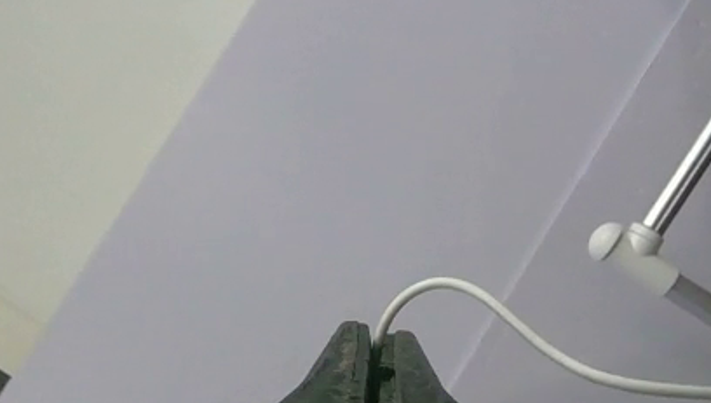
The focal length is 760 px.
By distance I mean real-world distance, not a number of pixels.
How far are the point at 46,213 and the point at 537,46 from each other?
1.724ft

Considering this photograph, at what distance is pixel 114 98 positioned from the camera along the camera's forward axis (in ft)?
2.677

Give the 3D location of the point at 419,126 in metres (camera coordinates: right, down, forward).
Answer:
(0.061, -0.070, 0.719)

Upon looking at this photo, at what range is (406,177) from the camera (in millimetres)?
712

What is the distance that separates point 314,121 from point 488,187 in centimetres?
17.6

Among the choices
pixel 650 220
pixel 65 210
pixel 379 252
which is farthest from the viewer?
pixel 65 210

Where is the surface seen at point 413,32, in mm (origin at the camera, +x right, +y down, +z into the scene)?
(57, -161, 732)

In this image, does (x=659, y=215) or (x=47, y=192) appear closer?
(x=659, y=215)

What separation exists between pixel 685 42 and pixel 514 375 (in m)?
0.358

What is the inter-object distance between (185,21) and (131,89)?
0.307ft

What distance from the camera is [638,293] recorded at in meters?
0.689

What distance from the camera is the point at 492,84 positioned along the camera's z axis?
0.722 meters

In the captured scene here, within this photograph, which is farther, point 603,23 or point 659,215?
point 603,23

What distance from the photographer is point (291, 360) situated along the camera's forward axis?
2.269 feet

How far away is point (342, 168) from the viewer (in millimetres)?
716

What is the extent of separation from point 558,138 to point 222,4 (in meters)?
0.388

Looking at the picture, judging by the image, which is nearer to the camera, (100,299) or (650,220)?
(650,220)

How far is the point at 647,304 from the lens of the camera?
68.7 cm

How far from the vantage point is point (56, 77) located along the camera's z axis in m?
0.822

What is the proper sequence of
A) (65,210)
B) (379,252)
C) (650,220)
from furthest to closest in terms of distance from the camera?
(65,210)
(379,252)
(650,220)

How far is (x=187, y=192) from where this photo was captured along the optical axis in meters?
0.718

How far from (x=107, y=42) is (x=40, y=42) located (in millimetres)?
71

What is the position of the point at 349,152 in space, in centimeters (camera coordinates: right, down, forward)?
(-0.5, -4.5, 71.8)
